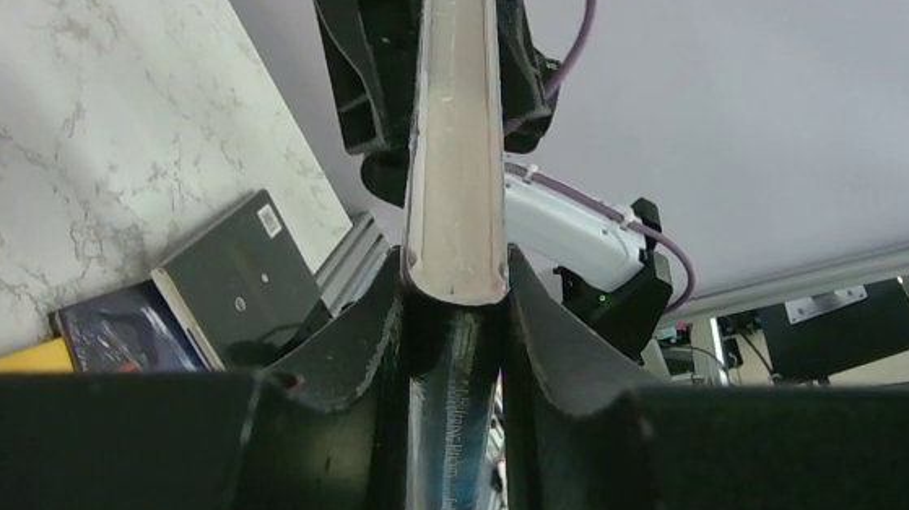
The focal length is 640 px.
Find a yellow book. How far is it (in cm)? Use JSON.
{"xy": [49, 358], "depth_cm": 48.5}
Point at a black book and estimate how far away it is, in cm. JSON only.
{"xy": [239, 286], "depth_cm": 65.0}
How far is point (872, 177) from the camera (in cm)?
80.9
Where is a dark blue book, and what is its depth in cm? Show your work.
Pixel: (124, 330)
Edge pixels: (71, 358), (178, 324)
Span in the image = √((178 - 71)² + (358 - 324)²) = 112 px
Actual span ≈ 9.4 cm
Depth = focal length · actual span / span in the image = 640 · 9.4 / 112 = 53.7 cm
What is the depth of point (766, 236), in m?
0.872
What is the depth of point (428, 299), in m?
0.109
